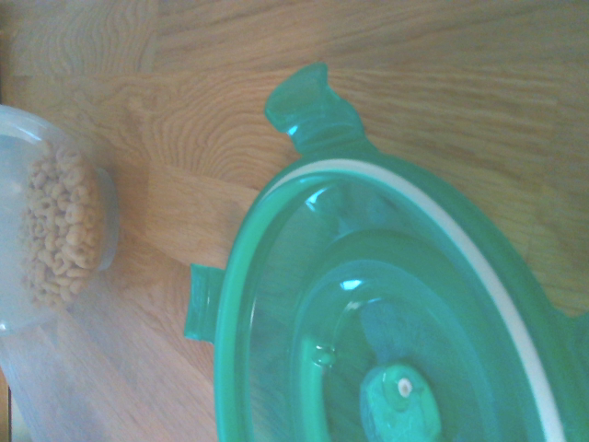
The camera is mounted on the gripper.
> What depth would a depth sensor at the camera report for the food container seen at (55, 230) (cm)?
34.8
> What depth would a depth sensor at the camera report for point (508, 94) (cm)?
14.2
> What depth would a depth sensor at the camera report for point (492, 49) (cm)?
14.5
